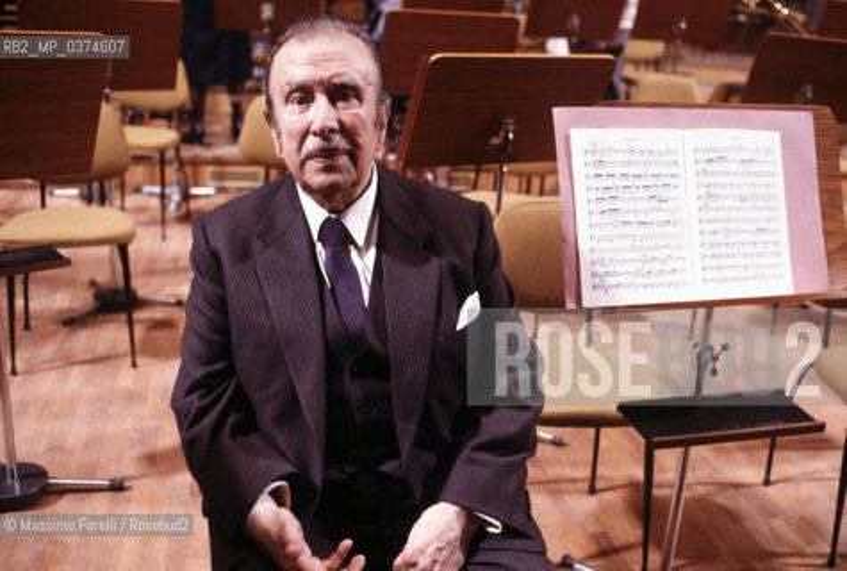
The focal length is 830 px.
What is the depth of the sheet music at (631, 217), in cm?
185.4
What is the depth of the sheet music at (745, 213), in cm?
192.4
